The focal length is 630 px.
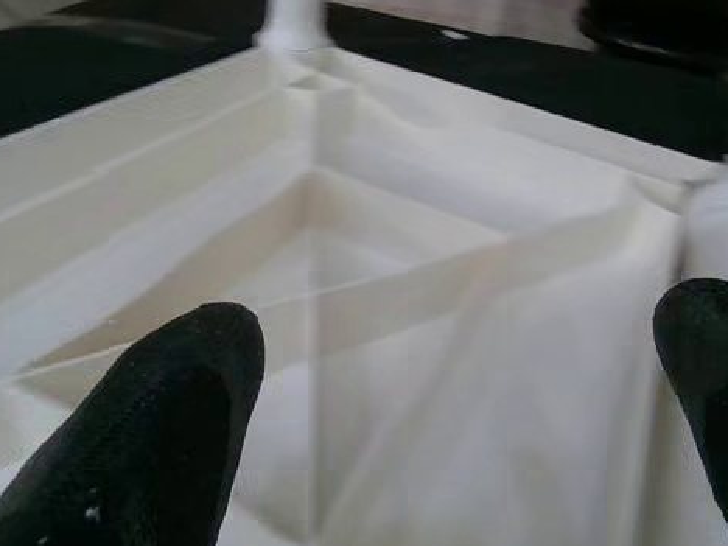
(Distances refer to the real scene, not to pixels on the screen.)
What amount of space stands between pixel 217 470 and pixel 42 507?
2.5 cm

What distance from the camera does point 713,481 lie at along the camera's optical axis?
0.084 m

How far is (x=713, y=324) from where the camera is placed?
8.4 cm

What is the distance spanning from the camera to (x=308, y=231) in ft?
1.086

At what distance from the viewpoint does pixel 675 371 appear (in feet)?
0.304

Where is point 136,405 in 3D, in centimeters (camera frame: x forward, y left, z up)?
(7.1, 2.5, -1.4)

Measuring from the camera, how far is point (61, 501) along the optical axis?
0.062 metres

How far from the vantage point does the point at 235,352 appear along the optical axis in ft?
0.294

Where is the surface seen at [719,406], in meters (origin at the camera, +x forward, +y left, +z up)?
(0.080, -0.047, -0.018)

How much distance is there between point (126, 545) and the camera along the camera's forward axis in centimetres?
6.5

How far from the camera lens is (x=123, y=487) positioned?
65mm

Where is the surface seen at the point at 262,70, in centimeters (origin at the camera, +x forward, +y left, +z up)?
(45.3, 7.3, 14.6)

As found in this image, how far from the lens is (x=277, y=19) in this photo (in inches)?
17.62
